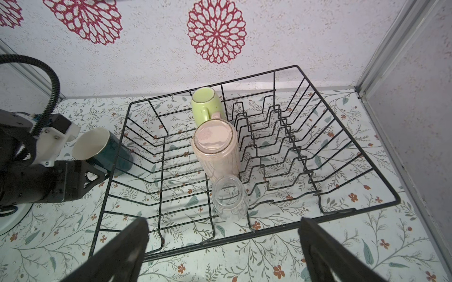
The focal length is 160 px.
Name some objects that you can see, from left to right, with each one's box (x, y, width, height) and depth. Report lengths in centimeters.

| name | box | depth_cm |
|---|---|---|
| black wire dish rack | [90, 66, 310, 196] | 38.9 |
| light green mug | [191, 87, 35, 39] | 35.5 |
| pink mug | [191, 117, 49, 65] | 27.2 |

